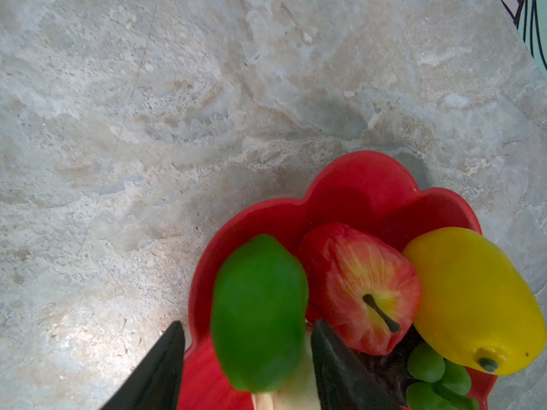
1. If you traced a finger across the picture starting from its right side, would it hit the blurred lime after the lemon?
Yes.
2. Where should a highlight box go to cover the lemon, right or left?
Right.
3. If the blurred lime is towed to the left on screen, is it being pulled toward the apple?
No.
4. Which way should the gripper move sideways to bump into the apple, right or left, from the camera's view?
Right.
